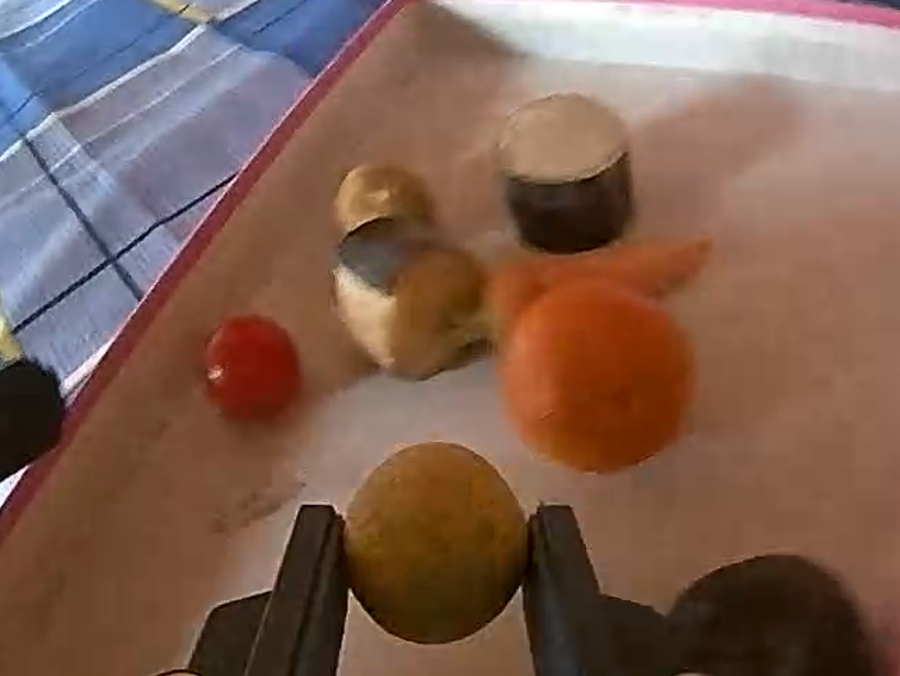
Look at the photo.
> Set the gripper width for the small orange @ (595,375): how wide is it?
About 3.8 cm.
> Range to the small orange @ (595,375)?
About 16.2 cm.
